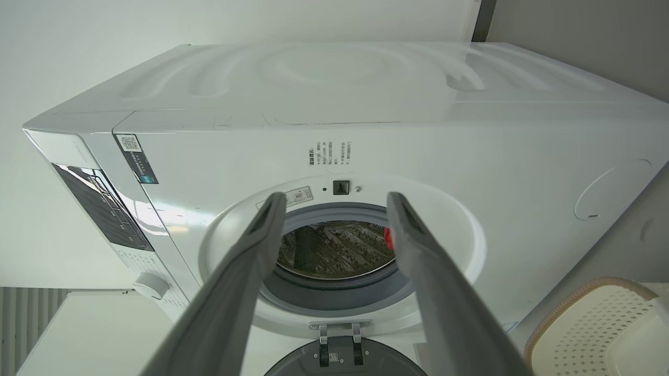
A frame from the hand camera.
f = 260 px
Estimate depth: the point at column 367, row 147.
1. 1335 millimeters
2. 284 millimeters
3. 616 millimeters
2
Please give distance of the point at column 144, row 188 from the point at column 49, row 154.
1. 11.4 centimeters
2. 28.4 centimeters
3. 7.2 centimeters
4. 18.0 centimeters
1
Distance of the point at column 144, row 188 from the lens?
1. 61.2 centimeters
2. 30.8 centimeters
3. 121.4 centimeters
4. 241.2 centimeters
2
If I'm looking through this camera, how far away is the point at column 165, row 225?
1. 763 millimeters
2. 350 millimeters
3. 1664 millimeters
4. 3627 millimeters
2
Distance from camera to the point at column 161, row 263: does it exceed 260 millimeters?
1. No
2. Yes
2
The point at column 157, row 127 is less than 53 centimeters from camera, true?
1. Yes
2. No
1
